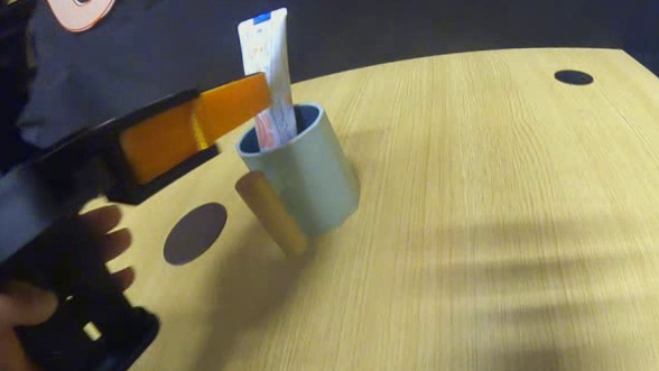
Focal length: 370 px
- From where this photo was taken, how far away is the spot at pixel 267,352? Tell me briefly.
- Depth: 232 millimetres.
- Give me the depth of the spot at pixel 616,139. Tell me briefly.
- 268 millimetres or so.
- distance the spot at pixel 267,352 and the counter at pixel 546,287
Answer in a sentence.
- It's about 202 millimetres.
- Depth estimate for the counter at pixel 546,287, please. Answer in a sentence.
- It's roughly 189 millimetres from the lens.
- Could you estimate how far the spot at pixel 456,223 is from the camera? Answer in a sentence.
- It's roughly 261 millimetres from the lens.
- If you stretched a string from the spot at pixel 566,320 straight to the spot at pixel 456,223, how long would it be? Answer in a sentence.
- That's roughly 118 millimetres.
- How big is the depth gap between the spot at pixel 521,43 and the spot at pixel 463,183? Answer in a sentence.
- Depth difference is 195 millimetres.
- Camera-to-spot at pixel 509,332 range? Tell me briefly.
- 177 millimetres, roughly.
